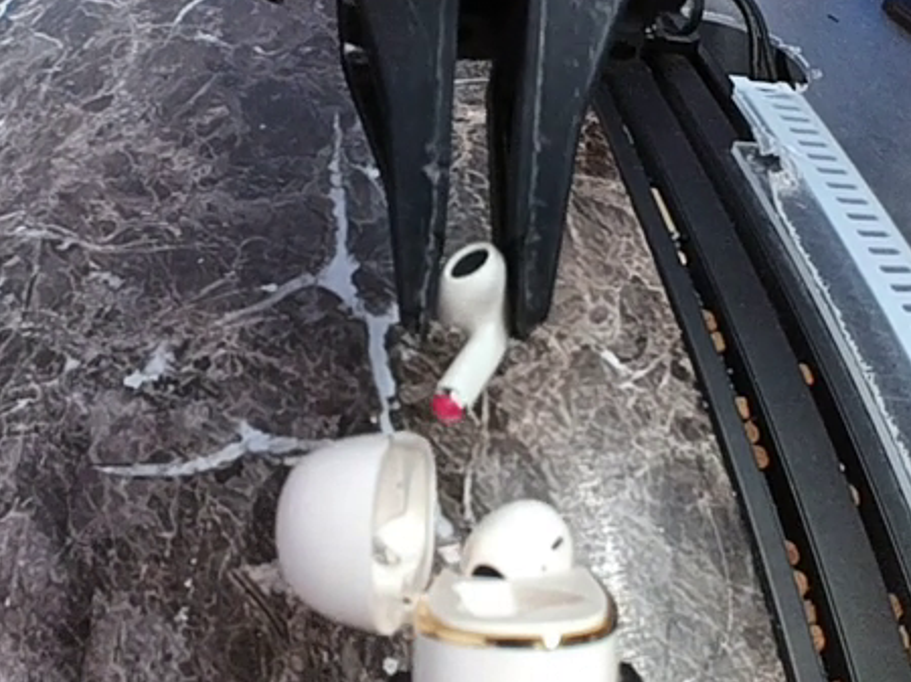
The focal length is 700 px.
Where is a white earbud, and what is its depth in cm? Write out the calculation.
Location: (470, 294)
Edge pixels: (468, 407), (477, 243)
Size in the image = sqrt((477 - 468)^2 + (407 - 243)^2) = 164 px
Actual size ≈ 2.6 cm
Distance from the camera = focal length * actual size / size in the image = 700 * 2.6 / 164 = 11.1 cm
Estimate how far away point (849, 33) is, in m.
0.43
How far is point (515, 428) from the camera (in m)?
0.20
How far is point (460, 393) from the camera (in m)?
0.10
